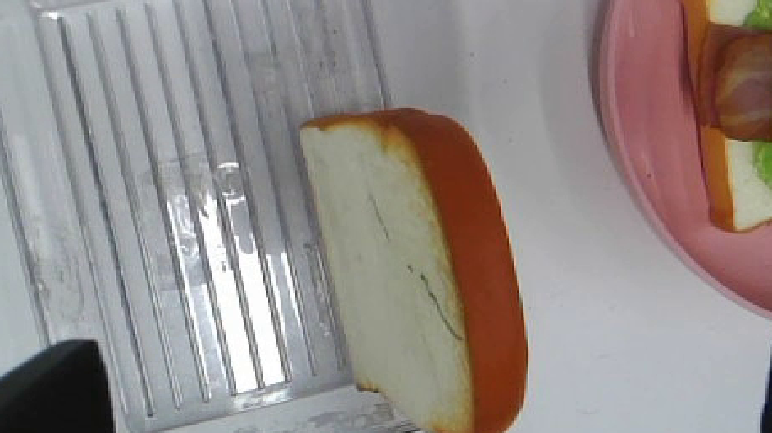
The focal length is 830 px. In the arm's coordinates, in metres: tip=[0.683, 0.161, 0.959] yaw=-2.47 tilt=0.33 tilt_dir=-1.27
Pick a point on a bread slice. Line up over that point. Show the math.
Bread slice: at (405, 203)
Where the gripper would land: (372, 249)
Gap right in the picture ~ 0.007 m
Gap up in the picture ~ 0.017 m
Picture right, in the arm's axes = (cos(yaw), sin(yaw)) = (cos(-2.47), sin(-2.47)) = (-0.783, -0.622)
Picture up, in the arm's axes = (-sin(yaw), cos(yaw)) = (0.622, -0.783)
Move = gap right * picture right + gap up * picture up = 0.007 * (-0.783, -0.622) + 0.017 * (0.622, -0.783) = (0.005, -0.018) m
Target = tip + move = (0.683, 0.161) + (0.005, -0.018) = (0.688, 0.143) m
Distance to move = sqrt(0.005**2 + (-0.018)**2) = 0.019 m
Already lined up (within 0.02 m)? 0.019 < 0.02, so yes
